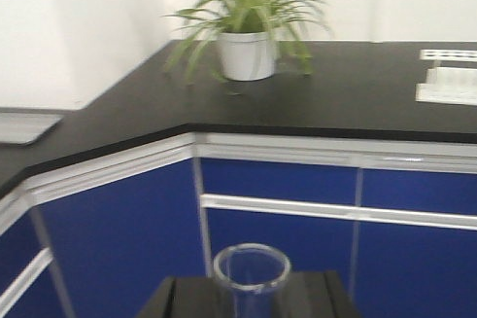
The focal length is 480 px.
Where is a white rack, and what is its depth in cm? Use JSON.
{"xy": [449, 85], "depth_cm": 112.0}
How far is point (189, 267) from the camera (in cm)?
128.5
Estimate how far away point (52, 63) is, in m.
1.101
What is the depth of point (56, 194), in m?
0.991
